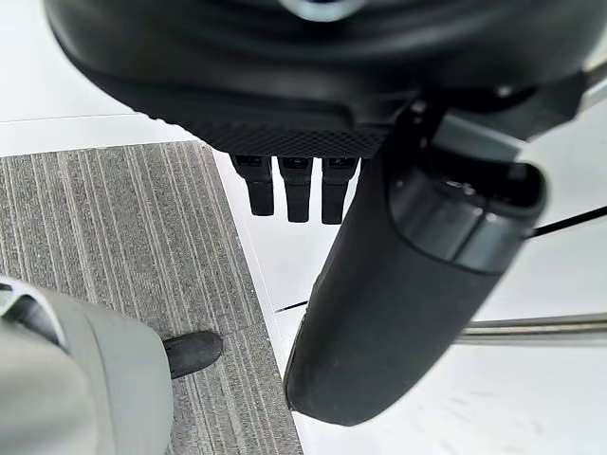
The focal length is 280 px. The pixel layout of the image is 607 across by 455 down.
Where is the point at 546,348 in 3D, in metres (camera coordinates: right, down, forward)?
(0.094, 0.044, 0.116)

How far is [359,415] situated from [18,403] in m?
0.141

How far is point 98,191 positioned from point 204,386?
0.446 metres

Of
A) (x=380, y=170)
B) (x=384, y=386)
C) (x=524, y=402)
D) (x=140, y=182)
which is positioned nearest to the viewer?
(x=380, y=170)

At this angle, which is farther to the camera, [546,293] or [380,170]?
[546,293]

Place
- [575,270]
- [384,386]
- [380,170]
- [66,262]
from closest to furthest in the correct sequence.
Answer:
[380,170]
[384,386]
[575,270]
[66,262]

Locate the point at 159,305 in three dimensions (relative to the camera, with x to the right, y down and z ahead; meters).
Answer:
(-0.314, 0.130, 0.567)

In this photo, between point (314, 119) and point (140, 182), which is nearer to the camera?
point (314, 119)

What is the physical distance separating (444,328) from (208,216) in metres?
0.651

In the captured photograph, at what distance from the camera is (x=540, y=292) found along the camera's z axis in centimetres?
11.6

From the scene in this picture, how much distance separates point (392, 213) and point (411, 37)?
0.026 m

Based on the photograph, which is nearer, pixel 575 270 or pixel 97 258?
pixel 575 270

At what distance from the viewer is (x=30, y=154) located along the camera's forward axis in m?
0.543

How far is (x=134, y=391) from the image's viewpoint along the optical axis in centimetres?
17.0

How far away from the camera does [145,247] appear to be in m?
0.583

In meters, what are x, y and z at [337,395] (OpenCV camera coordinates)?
(0.005, 0.042, 0.077)

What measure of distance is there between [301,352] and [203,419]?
58.7 centimetres

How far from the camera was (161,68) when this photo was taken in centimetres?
4.6

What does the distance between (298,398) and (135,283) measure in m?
0.596

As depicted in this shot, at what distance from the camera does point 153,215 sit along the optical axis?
60.4 cm

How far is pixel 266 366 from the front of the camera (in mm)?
605

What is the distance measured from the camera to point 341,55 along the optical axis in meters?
0.042

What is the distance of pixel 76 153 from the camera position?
0.578 meters
